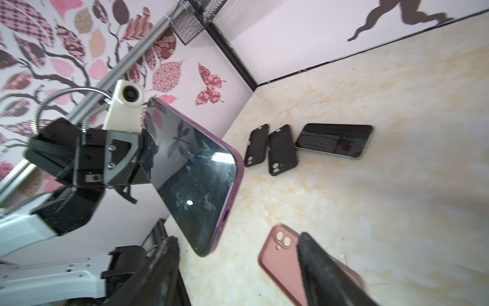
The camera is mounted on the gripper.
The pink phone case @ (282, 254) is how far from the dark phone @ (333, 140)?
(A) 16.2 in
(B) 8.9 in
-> B
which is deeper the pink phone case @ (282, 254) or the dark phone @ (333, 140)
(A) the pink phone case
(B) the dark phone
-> B
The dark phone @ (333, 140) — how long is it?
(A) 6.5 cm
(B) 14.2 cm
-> B
